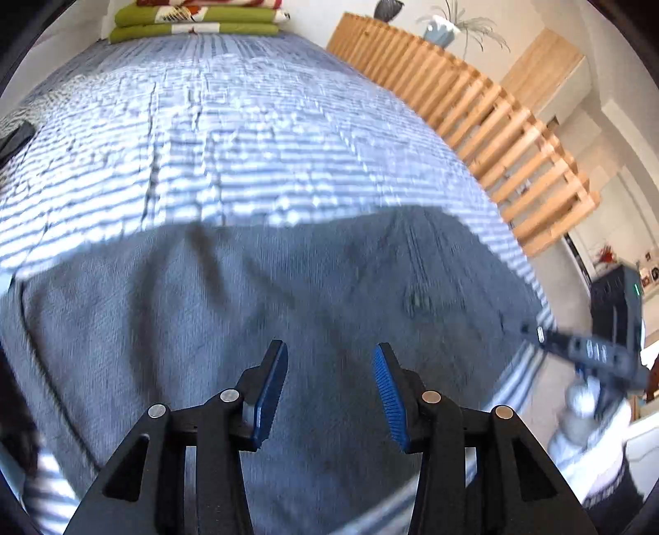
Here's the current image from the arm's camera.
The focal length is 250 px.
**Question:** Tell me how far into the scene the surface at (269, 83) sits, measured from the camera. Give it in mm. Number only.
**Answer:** 381

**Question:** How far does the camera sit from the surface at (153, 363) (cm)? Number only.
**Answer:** 12.5

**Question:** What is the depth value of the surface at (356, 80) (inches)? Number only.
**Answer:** 23.7

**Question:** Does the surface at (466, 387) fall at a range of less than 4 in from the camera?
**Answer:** no

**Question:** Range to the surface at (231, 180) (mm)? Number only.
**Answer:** 222

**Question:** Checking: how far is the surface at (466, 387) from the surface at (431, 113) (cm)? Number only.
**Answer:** 69.1

